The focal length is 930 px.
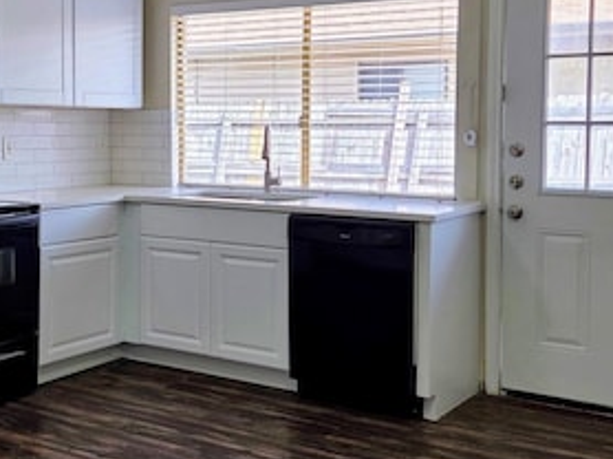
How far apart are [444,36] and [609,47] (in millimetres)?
746

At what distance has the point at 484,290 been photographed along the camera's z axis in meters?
4.54

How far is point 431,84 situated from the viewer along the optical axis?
15.2 feet

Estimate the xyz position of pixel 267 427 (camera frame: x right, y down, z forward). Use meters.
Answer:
(-0.17, 0.82, 3.97)

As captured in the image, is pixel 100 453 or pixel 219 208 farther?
pixel 219 208

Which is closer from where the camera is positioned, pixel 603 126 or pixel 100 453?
pixel 100 453

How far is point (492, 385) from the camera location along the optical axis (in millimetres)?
4559

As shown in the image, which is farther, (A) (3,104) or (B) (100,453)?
(A) (3,104)

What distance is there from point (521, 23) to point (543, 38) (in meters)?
0.12

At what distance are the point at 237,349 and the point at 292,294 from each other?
43cm

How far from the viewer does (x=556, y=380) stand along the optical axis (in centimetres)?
443

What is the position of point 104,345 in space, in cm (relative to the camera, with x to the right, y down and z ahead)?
(-103, 59, 468)

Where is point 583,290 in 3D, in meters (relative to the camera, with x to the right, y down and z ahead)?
(1.18, 0.26, 4.33)

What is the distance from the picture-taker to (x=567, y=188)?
4322 mm

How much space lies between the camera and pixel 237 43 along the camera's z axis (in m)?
5.15

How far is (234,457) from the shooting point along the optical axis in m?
3.59

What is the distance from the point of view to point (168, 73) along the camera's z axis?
5.30m

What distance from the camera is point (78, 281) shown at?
4473mm

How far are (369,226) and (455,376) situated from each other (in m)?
0.79

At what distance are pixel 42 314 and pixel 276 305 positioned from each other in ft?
3.58

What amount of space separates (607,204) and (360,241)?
41.7 inches
